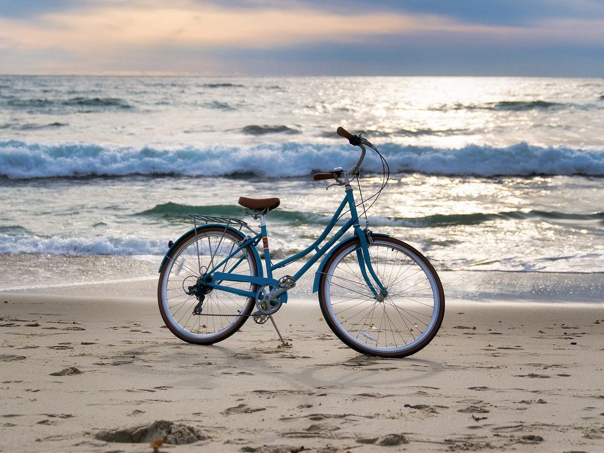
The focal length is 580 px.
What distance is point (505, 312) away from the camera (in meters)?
5.01

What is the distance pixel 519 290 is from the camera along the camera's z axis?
5.79 m

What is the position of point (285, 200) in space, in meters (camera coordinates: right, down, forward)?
(-0.36, -0.56, 12.39)

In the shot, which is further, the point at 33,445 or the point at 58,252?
the point at 58,252

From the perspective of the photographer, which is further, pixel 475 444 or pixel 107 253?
pixel 107 253

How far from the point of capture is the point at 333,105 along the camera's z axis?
120 ft

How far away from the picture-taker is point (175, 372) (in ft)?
10.9

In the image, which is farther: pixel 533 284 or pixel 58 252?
pixel 58 252

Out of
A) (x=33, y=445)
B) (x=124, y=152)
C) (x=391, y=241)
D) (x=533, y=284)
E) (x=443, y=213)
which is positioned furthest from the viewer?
(x=124, y=152)

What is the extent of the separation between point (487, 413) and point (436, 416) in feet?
0.83

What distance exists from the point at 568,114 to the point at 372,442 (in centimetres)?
3294

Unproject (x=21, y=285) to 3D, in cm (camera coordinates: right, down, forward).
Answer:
(-275, 58, 572)

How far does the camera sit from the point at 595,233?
884 centimetres

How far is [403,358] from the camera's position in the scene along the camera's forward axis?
3.73m

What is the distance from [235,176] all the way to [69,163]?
191 inches

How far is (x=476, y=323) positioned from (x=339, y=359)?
155 centimetres

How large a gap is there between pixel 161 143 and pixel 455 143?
35.9 feet

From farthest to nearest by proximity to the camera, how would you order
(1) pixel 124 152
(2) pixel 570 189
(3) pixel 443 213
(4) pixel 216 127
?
1. (4) pixel 216 127
2. (1) pixel 124 152
3. (2) pixel 570 189
4. (3) pixel 443 213

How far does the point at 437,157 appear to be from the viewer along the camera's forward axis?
1847cm

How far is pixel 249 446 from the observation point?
2325 mm

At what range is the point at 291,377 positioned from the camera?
3261 millimetres

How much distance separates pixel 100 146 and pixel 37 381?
55.4ft

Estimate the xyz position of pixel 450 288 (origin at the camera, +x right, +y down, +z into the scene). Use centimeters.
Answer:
(150, 63, 588)
